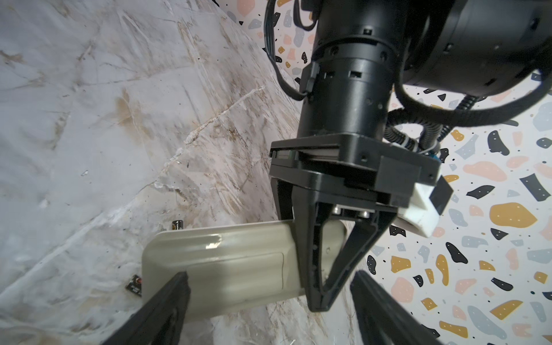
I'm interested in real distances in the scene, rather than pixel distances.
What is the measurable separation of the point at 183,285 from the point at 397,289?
2.139ft

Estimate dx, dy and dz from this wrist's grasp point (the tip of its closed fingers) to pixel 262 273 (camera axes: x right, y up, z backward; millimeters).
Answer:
(-4, -6, -20)

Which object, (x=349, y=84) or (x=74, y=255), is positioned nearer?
(x=349, y=84)

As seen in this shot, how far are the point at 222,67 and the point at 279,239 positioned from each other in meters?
0.35

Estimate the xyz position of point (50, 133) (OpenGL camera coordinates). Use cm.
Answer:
(-17.4, 2.7, -15.3)

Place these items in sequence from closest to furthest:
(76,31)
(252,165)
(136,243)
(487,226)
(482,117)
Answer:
(482,117)
(136,243)
(76,31)
(252,165)
(487,226)

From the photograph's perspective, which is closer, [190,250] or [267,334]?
[190,250]

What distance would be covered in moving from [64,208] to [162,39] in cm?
24.6

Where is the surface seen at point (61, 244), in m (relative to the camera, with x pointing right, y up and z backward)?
(-0.147, -0.049, -0.135)

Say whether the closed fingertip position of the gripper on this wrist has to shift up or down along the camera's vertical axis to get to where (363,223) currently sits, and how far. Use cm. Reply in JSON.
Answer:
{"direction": "up", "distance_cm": 1.9}

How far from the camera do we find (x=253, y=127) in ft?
1.23

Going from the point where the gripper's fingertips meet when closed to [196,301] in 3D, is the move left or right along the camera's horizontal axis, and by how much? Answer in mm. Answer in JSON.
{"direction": "left", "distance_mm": 39}

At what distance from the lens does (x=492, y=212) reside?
0.46 meters

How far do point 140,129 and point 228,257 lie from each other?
17.5 centimetres

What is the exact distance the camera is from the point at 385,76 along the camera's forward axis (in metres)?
0.11

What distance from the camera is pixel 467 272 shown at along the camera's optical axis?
46.4 centimetres

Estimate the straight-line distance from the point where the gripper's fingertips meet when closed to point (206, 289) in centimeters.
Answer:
3.6

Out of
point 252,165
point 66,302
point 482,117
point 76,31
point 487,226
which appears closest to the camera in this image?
point 482,117

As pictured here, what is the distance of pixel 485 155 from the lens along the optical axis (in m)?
0.48

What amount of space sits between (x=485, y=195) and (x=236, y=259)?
64.8 cm

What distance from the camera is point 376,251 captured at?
23.19 inches

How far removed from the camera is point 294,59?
0.69 metres

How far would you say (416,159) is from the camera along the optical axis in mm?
95

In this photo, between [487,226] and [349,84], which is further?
[487,226]

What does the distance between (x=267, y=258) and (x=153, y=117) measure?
0.665 ft

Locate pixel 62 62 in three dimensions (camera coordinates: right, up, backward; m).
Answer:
(-0.190, 0.092, -0.177)

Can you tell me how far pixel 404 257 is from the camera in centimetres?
54.5
